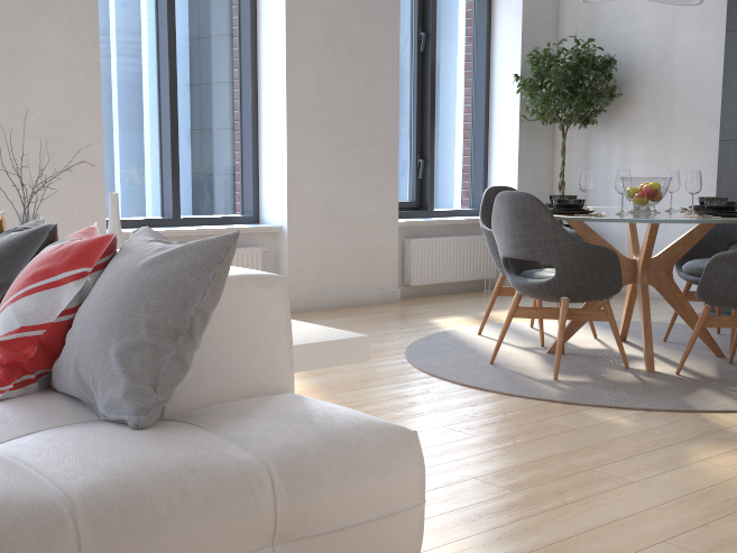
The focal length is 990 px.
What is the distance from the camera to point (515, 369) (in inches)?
194

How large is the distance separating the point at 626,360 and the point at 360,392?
4.67 ft

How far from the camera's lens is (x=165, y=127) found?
6.61 metres

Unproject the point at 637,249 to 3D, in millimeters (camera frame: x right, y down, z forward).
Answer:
(1462, -145, 5381)

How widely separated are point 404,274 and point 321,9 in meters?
2.07

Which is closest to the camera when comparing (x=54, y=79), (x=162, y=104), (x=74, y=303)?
(x=74, y=303)

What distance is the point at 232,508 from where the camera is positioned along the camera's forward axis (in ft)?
6.34

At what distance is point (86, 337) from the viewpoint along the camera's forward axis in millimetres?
2288

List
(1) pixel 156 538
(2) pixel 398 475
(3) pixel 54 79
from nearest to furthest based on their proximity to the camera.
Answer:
(1) pixel 156 538, (2) pixel 398 475, (3) pixel 54 79

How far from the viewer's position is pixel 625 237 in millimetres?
7958

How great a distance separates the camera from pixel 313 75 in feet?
22.4

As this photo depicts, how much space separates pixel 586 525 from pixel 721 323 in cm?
229

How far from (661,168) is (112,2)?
4.17 metres

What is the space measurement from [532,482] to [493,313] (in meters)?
3.79

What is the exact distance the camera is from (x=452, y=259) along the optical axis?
788cm

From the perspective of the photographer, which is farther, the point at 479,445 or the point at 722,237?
the point at 722,237

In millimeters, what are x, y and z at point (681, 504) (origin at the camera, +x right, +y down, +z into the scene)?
(944, 686, 2947)

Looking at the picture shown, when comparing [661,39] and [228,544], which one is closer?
[228,544]

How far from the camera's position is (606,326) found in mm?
6274

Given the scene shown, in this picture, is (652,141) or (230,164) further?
(652,141)

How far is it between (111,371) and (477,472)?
1477 millimetres

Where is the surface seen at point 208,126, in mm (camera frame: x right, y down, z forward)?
(-1094, -1023, 6886)

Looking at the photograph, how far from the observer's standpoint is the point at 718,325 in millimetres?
4739
